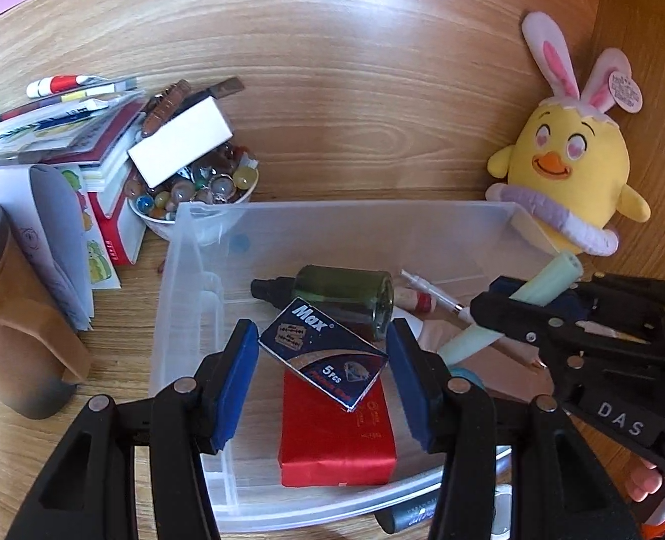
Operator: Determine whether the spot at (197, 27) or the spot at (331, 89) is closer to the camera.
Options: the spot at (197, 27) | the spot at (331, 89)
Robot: the spot at (197, 27)
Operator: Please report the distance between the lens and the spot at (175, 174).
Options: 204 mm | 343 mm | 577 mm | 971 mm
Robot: 204 mm
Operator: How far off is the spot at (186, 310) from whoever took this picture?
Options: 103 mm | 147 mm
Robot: 147 mm
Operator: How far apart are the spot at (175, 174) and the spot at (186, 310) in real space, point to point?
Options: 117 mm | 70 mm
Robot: 117 mm
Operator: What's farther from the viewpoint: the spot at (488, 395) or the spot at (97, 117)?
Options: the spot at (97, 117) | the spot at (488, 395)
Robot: the spot at (97, 117)
